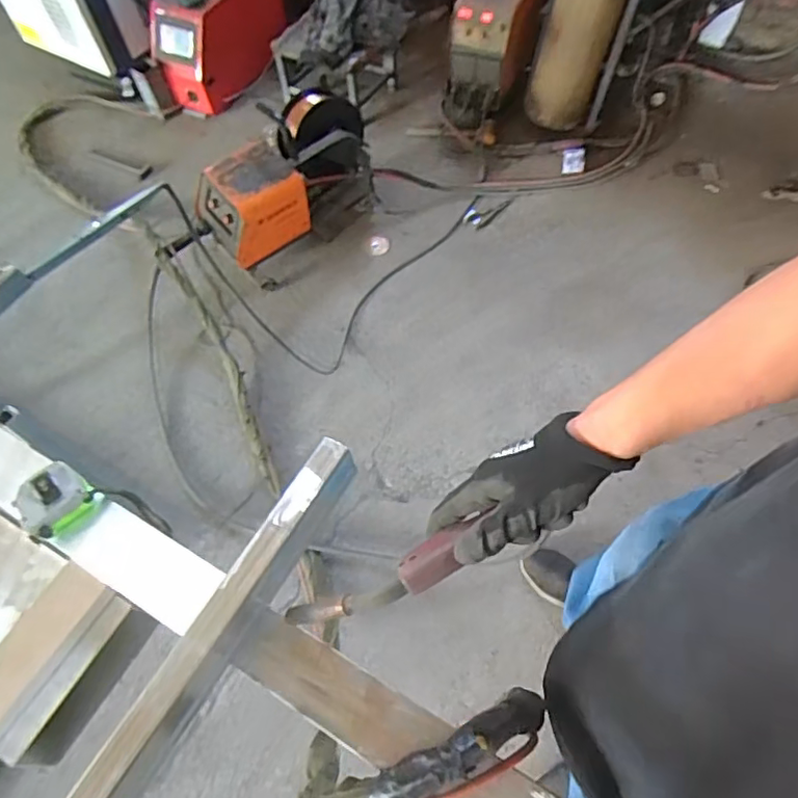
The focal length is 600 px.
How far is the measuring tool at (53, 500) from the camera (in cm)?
54.5
